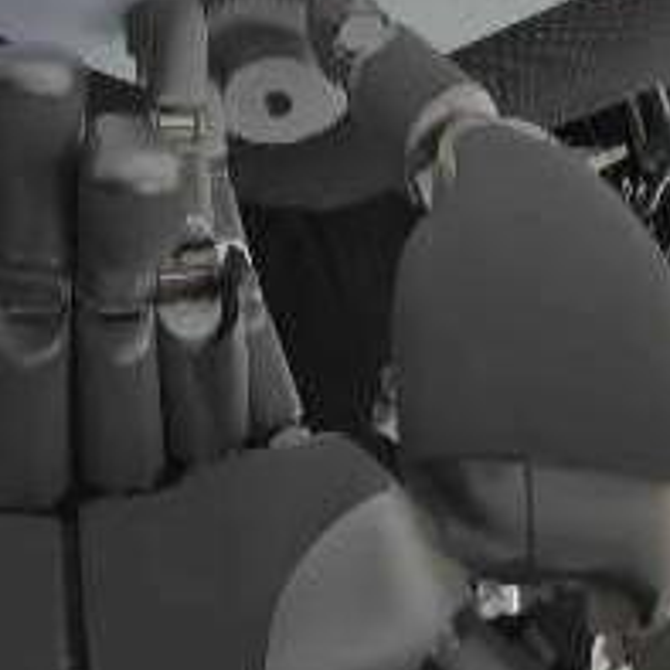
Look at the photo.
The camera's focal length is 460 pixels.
<question>Say the depth of point (420, 18). In cm, please.</question>
<answer>19.2 cm</answer>
<question>Find the real distance, not the image one, between point (491, 22) and point (603, 8). In cm, please.</question>
<answer>9.2 cm</answer>
<question>Point (579, 35) and point (603, 8): which one is nearer to the camera?</question>
<answer>Point (603, 8)</answer>
<question>Which one is more distant from the lens: point (624, 11) or point (532, 8)?</question>
<answer>Point (624, 11)</answer>
